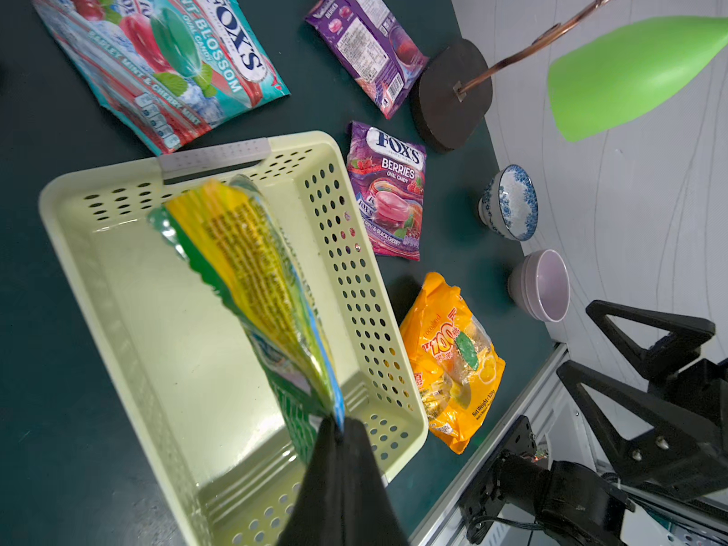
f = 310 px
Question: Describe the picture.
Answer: A gripper holds a yellow and green packet above a pale basket, with several candy bags, two small bowls, a green lamp and another black gripper around it.

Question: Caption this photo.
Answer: A robot gripper holds a candy bag over a plastic basket on a dark table.

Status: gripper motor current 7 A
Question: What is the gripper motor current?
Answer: The gripper motor current is 7 A.

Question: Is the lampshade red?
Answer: No, the lampshade is bright green.

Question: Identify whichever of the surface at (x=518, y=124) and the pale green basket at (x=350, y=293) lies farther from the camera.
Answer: surface at (x=518, y=124)

